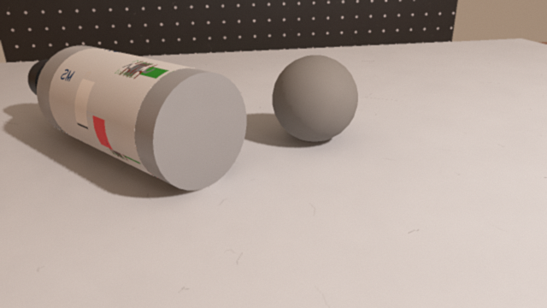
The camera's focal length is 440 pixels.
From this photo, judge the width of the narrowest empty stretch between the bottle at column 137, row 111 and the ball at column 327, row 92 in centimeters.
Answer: 3.2
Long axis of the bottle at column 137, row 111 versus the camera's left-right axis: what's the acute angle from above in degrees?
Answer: 41
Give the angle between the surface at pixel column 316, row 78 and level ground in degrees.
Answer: 48
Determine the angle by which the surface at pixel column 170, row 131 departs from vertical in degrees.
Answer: 0
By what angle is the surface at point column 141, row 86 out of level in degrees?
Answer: 37
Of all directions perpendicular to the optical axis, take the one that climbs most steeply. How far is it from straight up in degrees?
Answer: 24
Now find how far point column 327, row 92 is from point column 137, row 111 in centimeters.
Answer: 10.9
